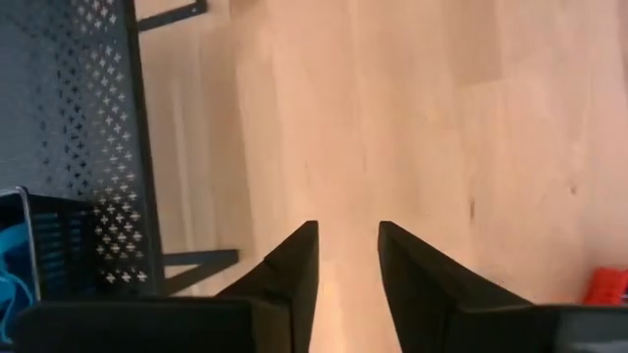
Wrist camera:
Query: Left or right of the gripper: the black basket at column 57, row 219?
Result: left
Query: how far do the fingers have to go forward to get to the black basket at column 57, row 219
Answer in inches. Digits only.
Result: 5.3
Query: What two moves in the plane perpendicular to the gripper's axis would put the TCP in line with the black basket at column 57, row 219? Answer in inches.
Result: left: 8.8, down: 2.5
